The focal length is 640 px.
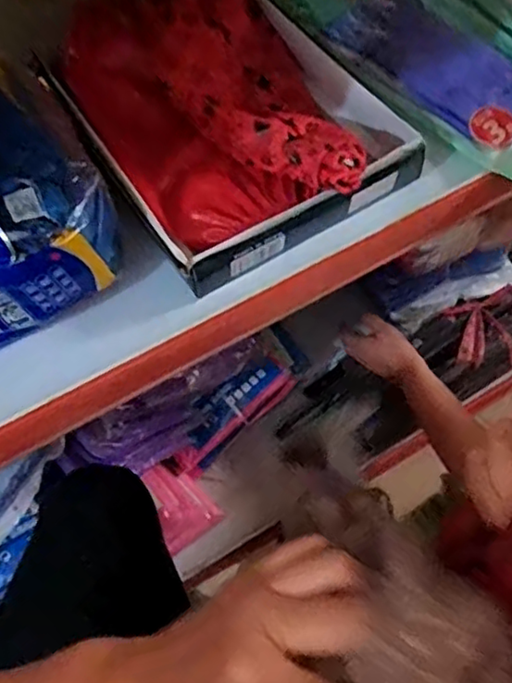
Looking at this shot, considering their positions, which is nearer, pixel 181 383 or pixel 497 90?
pixel 497 90

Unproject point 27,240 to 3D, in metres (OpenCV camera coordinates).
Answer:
(-0.165, -0.073, 0.476)

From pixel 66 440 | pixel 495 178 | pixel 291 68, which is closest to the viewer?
pixel 495 178

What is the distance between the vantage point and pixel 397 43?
0.698 metres

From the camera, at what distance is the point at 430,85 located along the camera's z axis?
0.658 m

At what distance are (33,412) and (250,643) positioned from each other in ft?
1.020

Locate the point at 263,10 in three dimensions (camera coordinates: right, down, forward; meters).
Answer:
(0.008, -0.350, 0.696)

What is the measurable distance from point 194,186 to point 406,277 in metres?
0.415

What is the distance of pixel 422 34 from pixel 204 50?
0.792 ft

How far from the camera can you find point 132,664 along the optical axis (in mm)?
271

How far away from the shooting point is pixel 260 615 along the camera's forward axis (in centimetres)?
25.0

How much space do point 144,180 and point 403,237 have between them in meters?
0.252

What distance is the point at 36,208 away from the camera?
48.5 cm

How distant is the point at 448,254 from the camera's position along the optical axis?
0.888m

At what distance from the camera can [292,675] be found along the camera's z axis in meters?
0.233

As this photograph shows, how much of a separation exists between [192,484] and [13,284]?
0.520 metres

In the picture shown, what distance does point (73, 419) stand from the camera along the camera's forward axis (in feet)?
1.707

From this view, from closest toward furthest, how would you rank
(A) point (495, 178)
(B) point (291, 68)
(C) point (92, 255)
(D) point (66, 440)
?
(C) point (92, 255), (A) point (495, 178), (B) point (291, 68), (D) point (66, 440)

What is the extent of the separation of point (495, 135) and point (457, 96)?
0.062 meters

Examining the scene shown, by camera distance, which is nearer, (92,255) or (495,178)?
(92,255)

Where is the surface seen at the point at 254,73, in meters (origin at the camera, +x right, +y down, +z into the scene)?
(-0.001, -0.269, 0.657)

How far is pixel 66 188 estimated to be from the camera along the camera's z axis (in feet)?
1.655
